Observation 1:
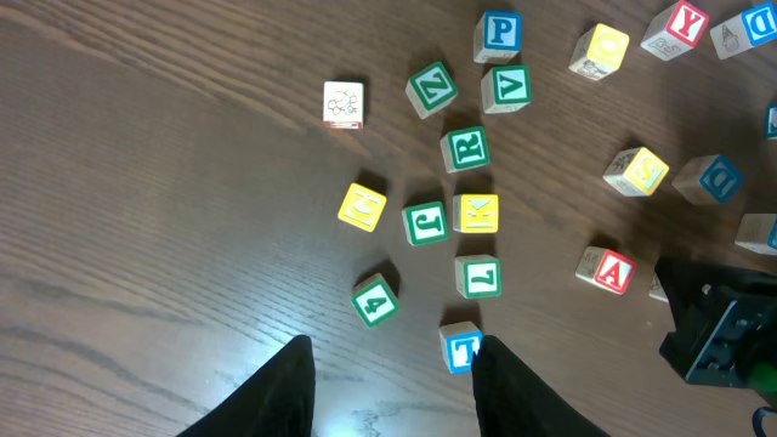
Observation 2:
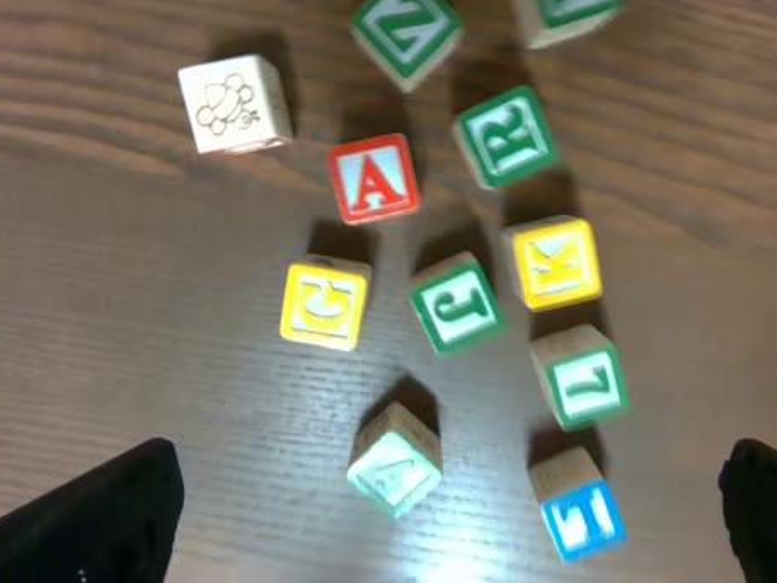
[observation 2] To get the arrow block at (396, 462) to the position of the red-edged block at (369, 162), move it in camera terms 0.8 centimetres to the left, 11.9 centimetres up and 2.1 centimetres back.
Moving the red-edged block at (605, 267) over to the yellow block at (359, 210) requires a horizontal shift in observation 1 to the left.
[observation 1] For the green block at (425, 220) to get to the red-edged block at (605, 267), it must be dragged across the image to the right.
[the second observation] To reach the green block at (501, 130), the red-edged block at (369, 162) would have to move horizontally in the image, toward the right.
